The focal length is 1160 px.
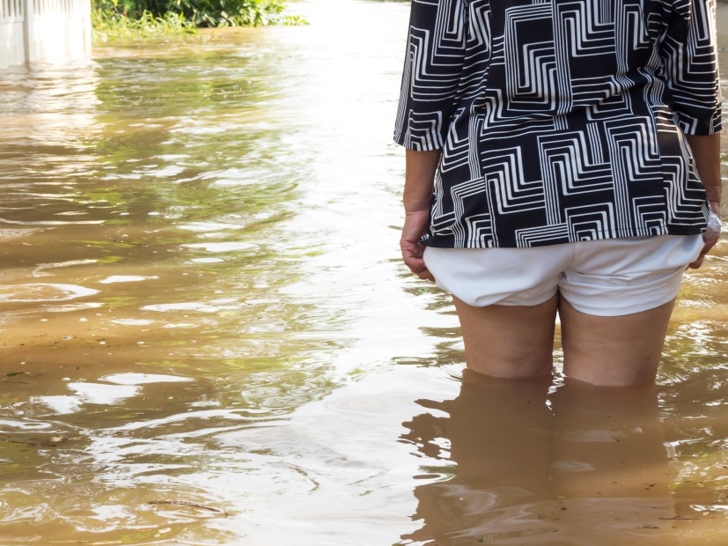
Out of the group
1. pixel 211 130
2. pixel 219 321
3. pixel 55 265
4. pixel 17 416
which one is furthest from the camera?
pixel 211 130

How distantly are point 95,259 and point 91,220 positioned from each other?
0.90 m

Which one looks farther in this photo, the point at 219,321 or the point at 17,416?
the point at 219,321

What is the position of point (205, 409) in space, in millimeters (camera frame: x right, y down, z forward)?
(-456, 392, 3328)

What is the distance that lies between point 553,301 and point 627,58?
60 cm

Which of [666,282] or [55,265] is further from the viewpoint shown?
[55,265]

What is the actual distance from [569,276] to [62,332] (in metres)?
2.05

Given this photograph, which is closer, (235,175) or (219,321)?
(219,321)

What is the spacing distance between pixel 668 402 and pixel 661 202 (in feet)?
2.98

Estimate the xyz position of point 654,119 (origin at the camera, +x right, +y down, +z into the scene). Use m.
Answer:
(0.65, -0.34, 2.64)

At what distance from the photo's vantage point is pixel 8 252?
5.29 m

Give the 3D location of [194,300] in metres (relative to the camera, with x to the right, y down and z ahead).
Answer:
(-0.67, 0.11, 4.52)

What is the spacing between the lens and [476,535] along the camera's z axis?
2.50 meters

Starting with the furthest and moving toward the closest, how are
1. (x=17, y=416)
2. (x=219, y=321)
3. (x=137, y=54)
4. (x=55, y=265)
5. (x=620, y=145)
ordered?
(x=137, y=54) → (x=55, y=265) → (x=219, y=321) → (x=17, y=416) → (x=620, y=145)

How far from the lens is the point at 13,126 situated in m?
9.96

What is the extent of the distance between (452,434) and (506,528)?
2.02 feet

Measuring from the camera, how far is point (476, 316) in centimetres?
289

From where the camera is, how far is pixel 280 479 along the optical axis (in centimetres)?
283

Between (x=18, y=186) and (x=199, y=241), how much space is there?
1993 mm

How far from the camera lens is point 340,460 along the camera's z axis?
298cm

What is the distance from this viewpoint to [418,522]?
2.59 metres

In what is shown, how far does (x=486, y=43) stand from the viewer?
2632mm

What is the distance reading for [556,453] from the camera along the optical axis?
2966 millimetres
